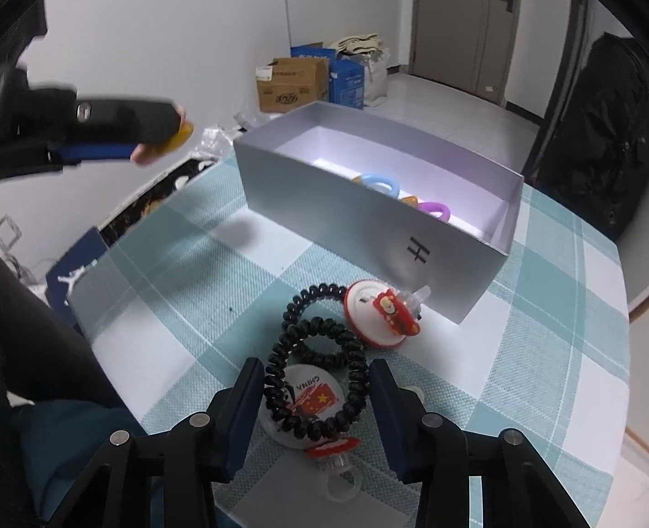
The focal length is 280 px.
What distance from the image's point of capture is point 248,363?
0.346 ft

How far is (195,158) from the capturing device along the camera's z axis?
0.984 m

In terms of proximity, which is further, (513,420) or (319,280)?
(319,280)

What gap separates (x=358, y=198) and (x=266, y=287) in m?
0.079

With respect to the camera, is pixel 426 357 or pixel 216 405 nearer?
pixel 216 405

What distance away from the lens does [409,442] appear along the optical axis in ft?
0.214

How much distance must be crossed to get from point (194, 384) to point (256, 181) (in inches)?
5.48

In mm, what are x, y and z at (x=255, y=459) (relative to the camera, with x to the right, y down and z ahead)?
(-33, 93, 109)

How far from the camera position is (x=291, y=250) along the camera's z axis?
0.636 feet

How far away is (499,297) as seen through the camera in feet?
0.547

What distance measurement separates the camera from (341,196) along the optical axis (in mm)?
151

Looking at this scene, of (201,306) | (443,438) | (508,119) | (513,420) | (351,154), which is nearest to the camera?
(443,438)

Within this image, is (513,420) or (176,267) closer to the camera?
(513,420)

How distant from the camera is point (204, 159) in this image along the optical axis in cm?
98.3

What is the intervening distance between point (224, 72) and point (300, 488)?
124.3 centimetres

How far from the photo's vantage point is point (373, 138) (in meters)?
0.218

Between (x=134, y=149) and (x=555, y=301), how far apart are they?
28.5 centimetres

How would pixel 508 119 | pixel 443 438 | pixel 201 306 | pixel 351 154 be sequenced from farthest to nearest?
pixel 508 119 → pixel 351 154 → pixel 201 306 → pixel 443 438

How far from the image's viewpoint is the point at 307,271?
0.598 feet

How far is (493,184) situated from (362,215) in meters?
0.111

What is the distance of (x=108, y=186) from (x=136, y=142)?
97.5cm

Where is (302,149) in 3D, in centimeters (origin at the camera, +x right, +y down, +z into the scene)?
(-2.0, -10.5, 24.3)

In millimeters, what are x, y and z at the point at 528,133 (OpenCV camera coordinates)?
(1433, -964, 1443)
